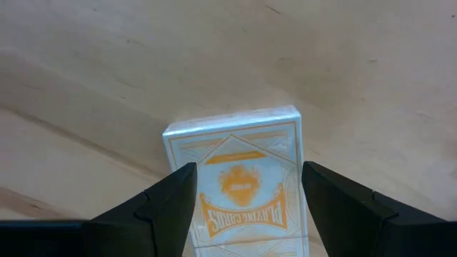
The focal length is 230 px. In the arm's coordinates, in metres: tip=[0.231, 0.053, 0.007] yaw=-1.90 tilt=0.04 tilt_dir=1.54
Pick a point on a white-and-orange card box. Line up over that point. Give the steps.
White-and-orange card box: pixel (243, 145)
Going straight down, the gripper lands at: (251, 164)
Gap right in the image: about -0.005 m
Gap up in the image: about 0.010 m
Image right, in the arm's axes = (cos(yaw), sin(yaw)) = (cos(-1.90), sin(-1.90)) = (-0.323, -0.946)
Image up, in the arm's axes = (-sin(yaw), cos(yaw)) = (0.946, -0.323)
Move = gap right * image right + gap up * image up = -0.005 * (-0.323, -0.946) + 0.010 * (0.946, -0.323) = (0.011, 0.001) m
Target = tip + move = (0.231, 0.053) + (0.011, 0.001) = (0.242, 0.054) m
Distance to move = sqrt(0.011^2 + 0.001^2) = 0.011 m
Lined up to begin with (within 0.02 m)? 0.011 < 0.02, so yes
